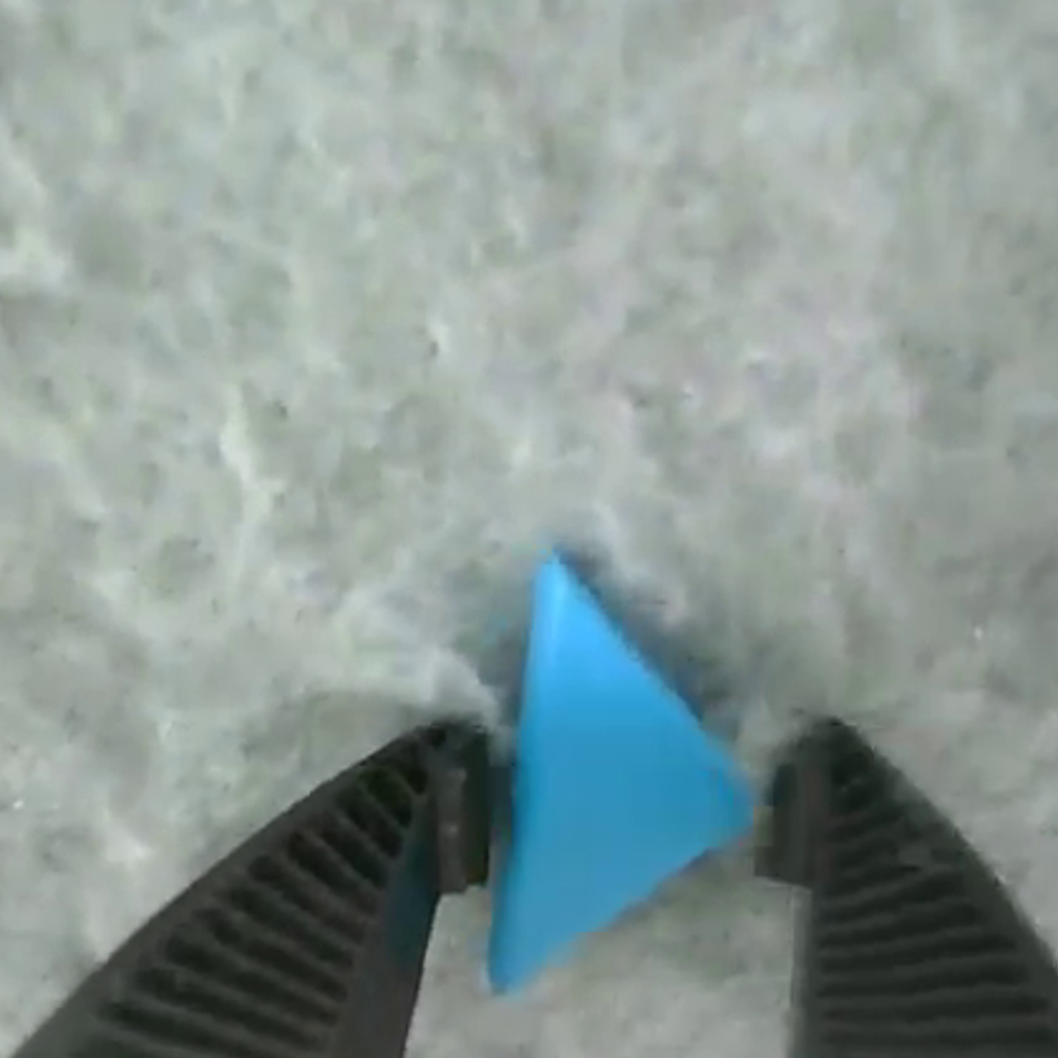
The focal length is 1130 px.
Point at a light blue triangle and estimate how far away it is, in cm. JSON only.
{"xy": [628, 792], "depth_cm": 11.3}
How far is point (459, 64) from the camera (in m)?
0.097
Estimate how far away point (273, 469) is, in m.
0.105
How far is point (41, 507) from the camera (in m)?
0.104
